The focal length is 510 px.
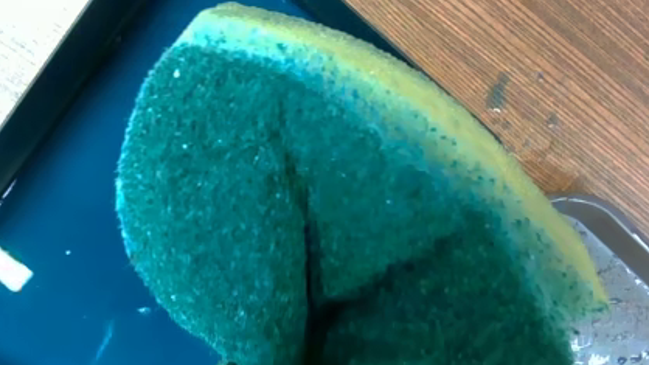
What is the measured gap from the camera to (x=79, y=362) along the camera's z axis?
0.858 feet

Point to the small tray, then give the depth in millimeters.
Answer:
(47,285), 250 millimeters

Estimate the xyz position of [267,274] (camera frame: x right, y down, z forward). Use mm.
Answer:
(-8, 13, 71)

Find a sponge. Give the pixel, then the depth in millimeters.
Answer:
(326, 208), 70 millimeters

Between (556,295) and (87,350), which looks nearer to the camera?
(556,295)

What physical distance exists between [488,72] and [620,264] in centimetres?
13.2

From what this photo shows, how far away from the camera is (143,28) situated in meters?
0.229

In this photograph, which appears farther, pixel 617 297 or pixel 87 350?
pixel 617 297

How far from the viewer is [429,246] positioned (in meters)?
0.068

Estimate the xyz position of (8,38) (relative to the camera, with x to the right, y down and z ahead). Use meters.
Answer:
(-0.147, -0.067, 0.225)

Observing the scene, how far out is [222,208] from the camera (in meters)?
0.070

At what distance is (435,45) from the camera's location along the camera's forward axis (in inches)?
9.92

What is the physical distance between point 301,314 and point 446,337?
0.80 inches

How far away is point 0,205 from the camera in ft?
0.782

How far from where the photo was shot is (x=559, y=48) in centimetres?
26.0

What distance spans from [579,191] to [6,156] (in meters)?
0.286

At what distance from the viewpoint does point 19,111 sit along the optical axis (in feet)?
0.654

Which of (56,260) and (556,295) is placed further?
(56,260)
